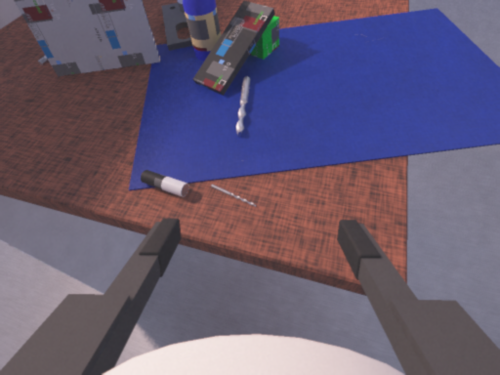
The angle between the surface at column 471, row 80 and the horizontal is 0 degrees.
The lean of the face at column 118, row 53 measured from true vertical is 11 degrees.
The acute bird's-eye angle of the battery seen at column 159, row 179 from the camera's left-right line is 24 degrees.
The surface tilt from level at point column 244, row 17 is 23 degrees.
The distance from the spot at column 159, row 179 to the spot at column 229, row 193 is 3in.
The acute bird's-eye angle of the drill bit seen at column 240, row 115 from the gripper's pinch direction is 87 degrees.
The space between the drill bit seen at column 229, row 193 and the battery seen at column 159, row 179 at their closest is 1in.
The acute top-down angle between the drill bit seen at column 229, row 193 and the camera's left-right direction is 31 degrees.
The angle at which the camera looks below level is 55 degrees.
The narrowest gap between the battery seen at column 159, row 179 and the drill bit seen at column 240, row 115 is 3in.
